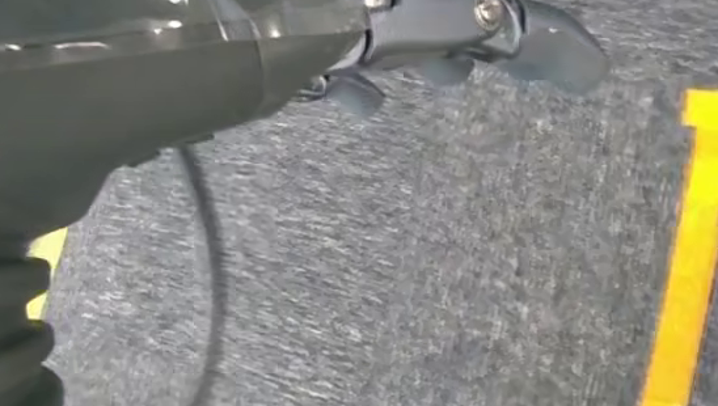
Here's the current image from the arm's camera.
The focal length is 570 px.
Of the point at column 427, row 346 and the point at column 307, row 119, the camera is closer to the point at column 427, row 346.
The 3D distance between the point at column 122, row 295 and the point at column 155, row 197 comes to 14 centimetres.
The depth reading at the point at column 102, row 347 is 77 centimetres.
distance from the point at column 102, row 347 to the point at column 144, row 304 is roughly 8 centimetres
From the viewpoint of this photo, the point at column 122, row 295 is 78 centimetres away.
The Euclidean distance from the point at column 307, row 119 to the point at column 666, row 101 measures 43 centimetres.
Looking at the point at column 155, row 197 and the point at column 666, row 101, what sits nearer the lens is the point at column 666, row 101.
